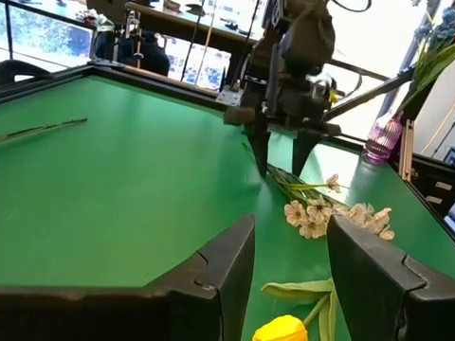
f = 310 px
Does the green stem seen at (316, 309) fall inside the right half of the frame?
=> yes
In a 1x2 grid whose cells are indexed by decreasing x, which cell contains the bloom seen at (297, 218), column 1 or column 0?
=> column 0
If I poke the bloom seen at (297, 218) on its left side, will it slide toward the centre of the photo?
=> no
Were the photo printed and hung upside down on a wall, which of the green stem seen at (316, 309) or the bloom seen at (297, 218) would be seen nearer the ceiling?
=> the green stem
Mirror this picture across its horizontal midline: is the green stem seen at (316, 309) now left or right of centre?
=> right
